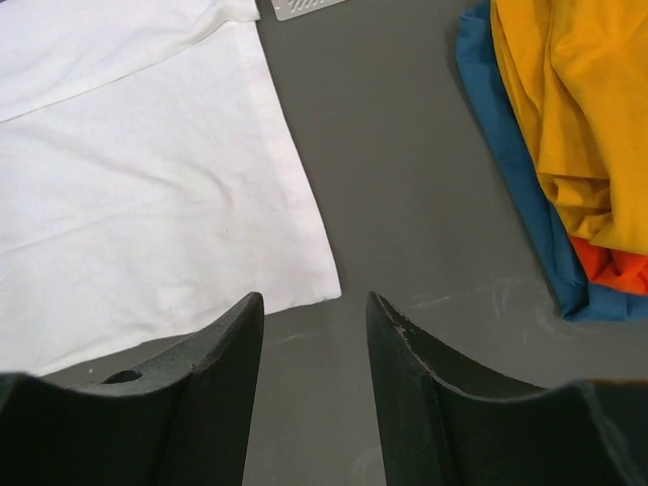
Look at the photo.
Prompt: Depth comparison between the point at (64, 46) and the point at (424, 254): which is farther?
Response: the point at (64, 46)

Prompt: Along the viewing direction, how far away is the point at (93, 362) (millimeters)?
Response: I'd say 309 millimetres.

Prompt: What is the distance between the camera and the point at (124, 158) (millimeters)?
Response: 331 millimetres, roughly.

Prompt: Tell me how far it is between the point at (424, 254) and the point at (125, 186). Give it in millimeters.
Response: That's roughly 248 millimetres.

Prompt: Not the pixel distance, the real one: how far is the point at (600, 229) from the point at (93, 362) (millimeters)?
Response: Straight line: 363 millimetres.

